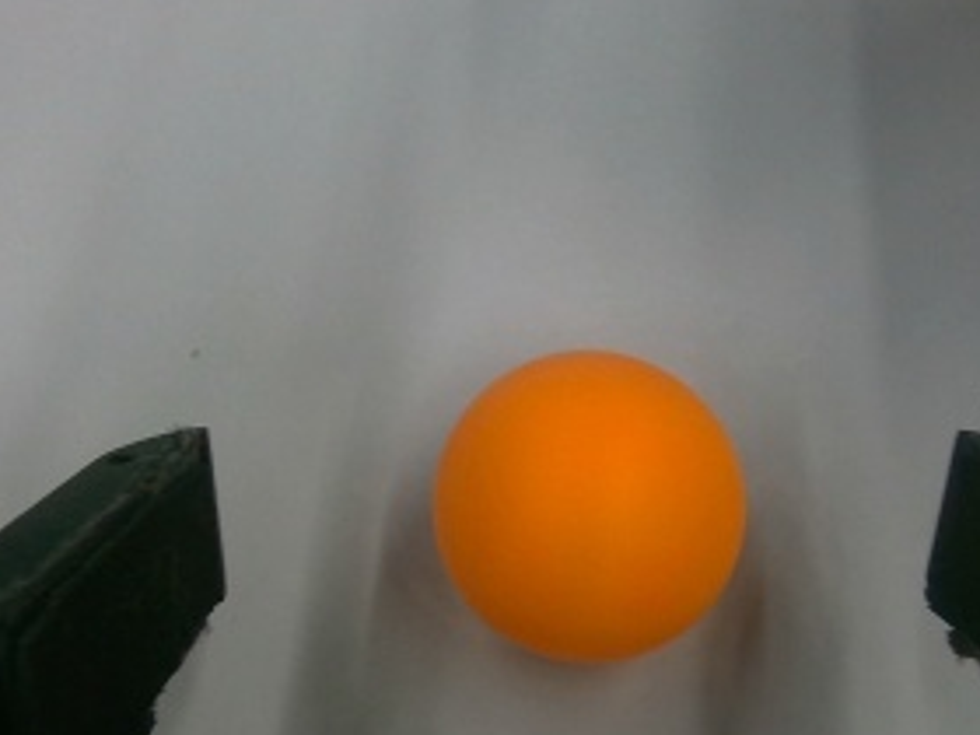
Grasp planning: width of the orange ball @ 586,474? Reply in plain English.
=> About 36 mm across.
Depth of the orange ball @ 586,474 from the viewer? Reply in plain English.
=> The camera is 81 mm from the orange ball @ 586,474.
